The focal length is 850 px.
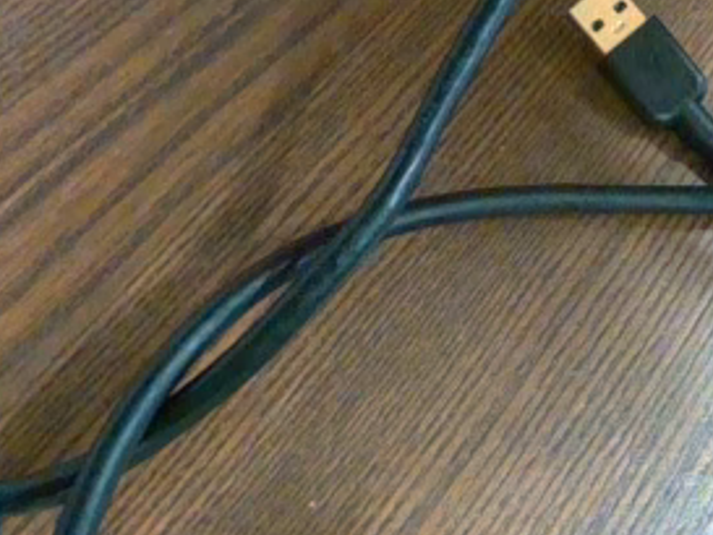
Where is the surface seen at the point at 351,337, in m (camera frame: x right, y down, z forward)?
(-0.001, 0.013, 0.154)

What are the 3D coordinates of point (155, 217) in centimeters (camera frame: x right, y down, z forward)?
(-3.6, -0.9, 15.8)

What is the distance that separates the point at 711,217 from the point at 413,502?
0.277 ft

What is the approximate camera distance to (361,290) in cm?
15.7

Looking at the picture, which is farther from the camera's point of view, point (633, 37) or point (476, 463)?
point (633, 37)

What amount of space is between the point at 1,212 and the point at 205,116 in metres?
0.041

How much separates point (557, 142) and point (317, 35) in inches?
2.14

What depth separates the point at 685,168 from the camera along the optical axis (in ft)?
0.569

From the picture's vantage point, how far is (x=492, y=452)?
0.490ft

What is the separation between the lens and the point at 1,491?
0.138 meters

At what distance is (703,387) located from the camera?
0.515 feet

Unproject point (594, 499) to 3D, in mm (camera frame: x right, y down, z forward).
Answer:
(42, 41, 148)

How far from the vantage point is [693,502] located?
0.150m

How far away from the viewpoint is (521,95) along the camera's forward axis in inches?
6.89

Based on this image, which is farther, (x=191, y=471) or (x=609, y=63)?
(x=609, y=63)

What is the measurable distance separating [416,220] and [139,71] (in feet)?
0.204

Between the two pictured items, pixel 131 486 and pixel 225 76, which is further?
pixel 225 76

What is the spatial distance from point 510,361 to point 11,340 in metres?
0.087

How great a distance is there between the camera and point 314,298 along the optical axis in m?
0.145

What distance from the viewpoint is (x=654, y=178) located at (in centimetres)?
17.2

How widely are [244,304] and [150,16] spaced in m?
0.066
